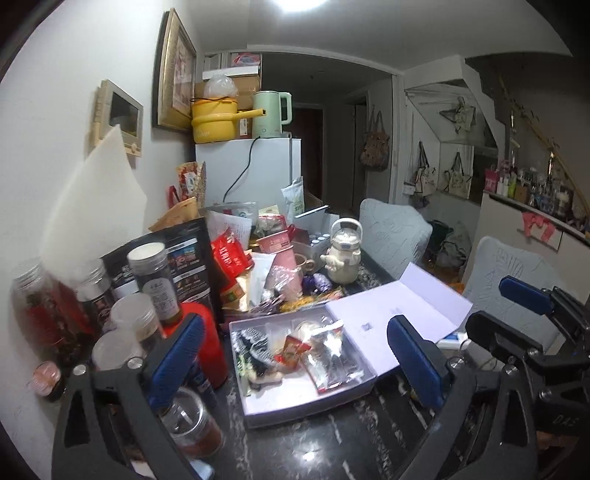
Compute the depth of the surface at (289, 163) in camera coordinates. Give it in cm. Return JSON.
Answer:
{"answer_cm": 104.6}
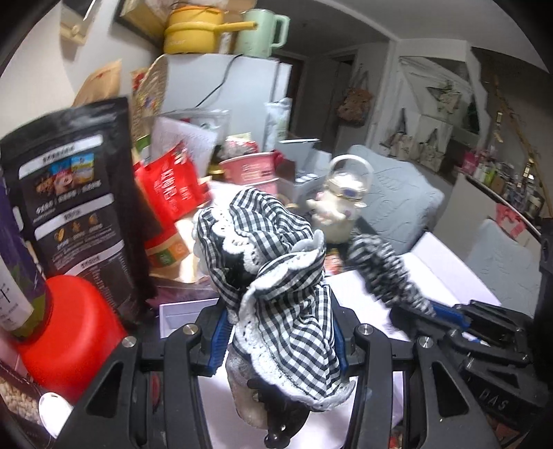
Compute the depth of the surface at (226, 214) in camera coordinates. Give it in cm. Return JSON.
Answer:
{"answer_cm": 10.0}
